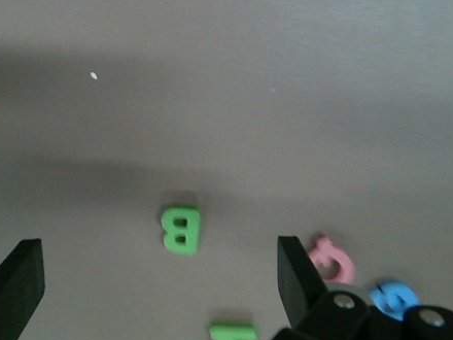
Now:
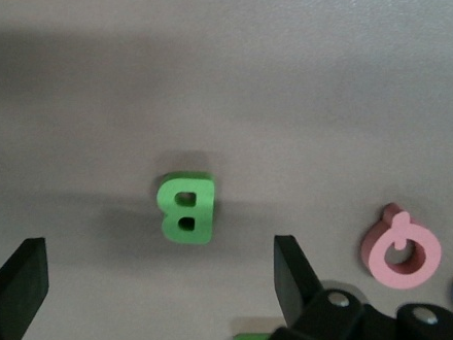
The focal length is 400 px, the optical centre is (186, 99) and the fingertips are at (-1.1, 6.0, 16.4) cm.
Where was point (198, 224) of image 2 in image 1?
[188, 240]
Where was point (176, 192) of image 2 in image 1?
[174, 217]
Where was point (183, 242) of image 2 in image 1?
[177, 253]
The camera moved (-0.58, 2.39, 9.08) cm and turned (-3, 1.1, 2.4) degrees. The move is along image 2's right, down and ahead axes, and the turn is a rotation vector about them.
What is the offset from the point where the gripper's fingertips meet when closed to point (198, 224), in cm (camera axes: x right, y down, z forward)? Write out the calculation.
In image 1: (188, 240)
Lens distortion: small, but the shift is too small to rely on once the turn is undone
Depth by eye ≈ 17.6 cm
Right of the camera = (x − centre x) × depth / focal length = (198 − 186) × 17.6 / 400 = 0.5 cm
Down from the camera = (y − centre y) × depth / focal length = (224 − 99) × 17.6 / 400 = 5.5 cm
Offset = (right, down, depth) − fingertips = (0.5, 5.5, 17.6) − (-1.1, 6.0, 16.4) = (1.6, -0.5, 1.2) cm
Between the fingers? maybe
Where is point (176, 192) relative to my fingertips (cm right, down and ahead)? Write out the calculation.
In image 1: (174, 217)
Lens distortion: small
Corrected for the turn = (174, 217) rotated by (3, -1.1, -2.4) degrees = (171, 195)
Shift in x = 171 − 176 = -5 px, too small to triangulate
Depth by eye ≈ 17.4 cm
Right of the camera = (x − centre x) × depth / focal length = (176 − 186) × 17.4 / 400 = -0.4 cm
Down from the camera = (y − centre y) × depth / focal length = (192 − 99) × 17.4 / 400 = 4.0 cm
Offset = (right, down, depth) − fingertips = (-0.4, 4.0, 17.4) − (-1.1, 6.0, 16.4) = (0.7, -2.0, 1.0) cm
Between the fingers? maybe
